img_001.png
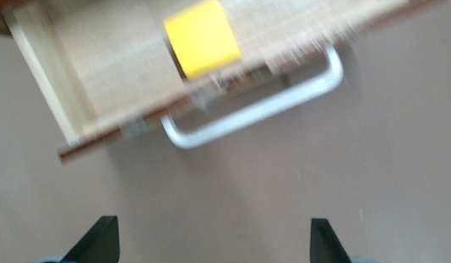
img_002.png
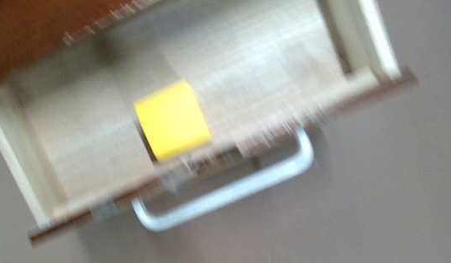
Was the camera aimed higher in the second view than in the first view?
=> yes
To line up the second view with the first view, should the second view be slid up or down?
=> up
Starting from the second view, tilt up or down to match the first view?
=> down
